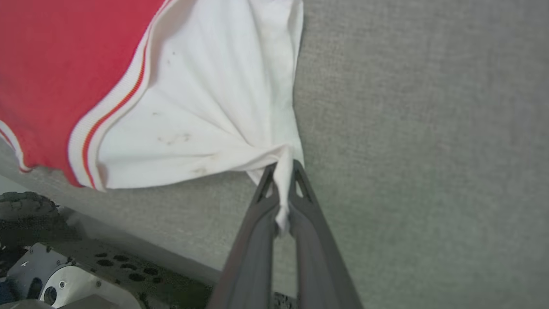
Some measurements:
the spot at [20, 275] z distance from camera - 34.7 centimetres
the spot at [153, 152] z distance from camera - 15.0 centimetres
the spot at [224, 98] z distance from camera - 13.7 centimetres
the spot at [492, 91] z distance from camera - 11.9 centimetres
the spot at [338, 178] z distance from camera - 12.4 centimetres
